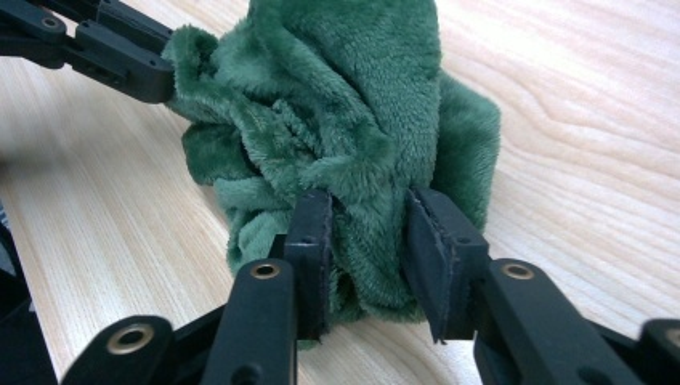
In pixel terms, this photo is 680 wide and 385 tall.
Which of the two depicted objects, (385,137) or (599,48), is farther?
(599,48)

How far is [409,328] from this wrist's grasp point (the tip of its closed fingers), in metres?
0.054

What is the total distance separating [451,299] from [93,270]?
187 millimetres

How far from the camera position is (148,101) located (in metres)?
0.166

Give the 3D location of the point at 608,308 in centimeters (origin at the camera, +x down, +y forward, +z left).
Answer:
(4.2, 12.5, -9.7)

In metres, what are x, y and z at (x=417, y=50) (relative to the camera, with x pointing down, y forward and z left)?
(-0.038, 0.093, -0.021)

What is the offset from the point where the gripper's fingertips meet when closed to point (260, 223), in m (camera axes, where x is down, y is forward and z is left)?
(0.004, 0.007, 0.036)

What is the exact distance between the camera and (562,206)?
0.147 meters

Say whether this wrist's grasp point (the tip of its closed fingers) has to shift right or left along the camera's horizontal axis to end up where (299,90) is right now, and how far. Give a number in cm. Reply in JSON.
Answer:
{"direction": "left", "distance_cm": 2.1}

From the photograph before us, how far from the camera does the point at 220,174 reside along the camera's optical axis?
0.149m

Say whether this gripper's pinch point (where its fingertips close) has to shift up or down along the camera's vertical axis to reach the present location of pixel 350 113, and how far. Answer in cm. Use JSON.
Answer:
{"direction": "up", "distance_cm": 2.8}

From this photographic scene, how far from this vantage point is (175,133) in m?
0.220

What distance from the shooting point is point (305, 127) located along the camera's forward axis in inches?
4.26

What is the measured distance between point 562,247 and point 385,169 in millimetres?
94

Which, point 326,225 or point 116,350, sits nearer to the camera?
point 116,350

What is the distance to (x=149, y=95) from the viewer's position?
0.162 meters

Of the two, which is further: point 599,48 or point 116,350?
point 599,48

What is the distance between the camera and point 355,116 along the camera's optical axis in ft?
0.315

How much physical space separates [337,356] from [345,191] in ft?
0.249

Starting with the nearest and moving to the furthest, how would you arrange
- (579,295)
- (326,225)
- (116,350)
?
(116,350) < (326,225) < (579,295)

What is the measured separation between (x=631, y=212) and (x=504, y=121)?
2.60 inches

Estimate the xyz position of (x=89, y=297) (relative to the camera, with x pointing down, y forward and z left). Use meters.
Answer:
(0.053, 0.172, 0.125)

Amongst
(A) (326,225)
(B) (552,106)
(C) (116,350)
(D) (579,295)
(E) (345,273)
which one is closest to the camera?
(C) (116,350)

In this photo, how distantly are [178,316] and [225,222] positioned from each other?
0.049 meters

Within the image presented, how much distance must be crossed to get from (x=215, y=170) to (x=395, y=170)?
0.292 ft

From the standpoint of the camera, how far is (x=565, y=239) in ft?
0.460

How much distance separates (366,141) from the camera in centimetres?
9.4
